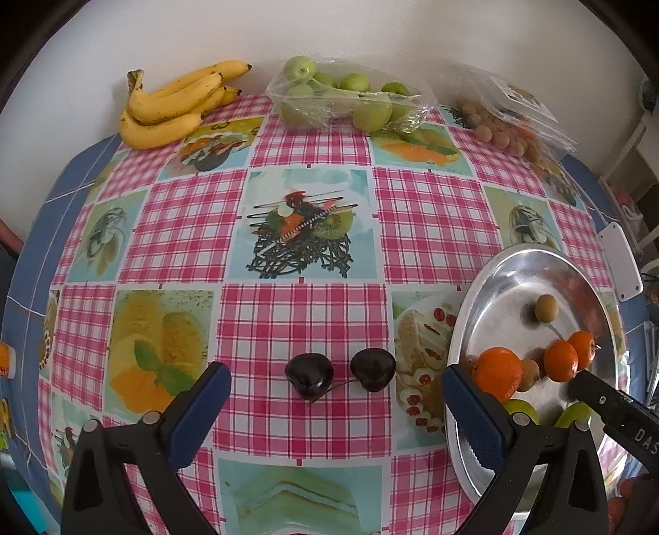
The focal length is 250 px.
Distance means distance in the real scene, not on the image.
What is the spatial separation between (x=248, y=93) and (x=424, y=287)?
394mm

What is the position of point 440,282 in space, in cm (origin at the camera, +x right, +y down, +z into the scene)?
(8.5, -0.6, 19.0)

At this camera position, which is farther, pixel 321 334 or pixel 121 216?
pixel 121 216

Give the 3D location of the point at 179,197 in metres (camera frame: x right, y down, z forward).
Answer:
(-0.162, -0.097, 0.218)

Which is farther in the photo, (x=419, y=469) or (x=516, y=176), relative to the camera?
(x=516, y=176)

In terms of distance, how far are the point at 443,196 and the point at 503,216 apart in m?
0.075

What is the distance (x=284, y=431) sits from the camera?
14.9cm

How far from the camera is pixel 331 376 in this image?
151mm

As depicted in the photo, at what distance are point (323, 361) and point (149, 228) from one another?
0.723 feet

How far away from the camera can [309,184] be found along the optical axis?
0.728 feet

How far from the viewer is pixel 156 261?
192 mm

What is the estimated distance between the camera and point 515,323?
0.178 metres

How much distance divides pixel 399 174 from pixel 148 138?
34.3 centimetres

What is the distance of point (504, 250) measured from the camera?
165 millimetres

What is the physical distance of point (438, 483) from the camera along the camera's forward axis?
0.133 meters

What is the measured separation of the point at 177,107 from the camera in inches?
8.73

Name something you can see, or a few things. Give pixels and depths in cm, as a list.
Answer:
- tabletop (288, 205): 21.3 cm
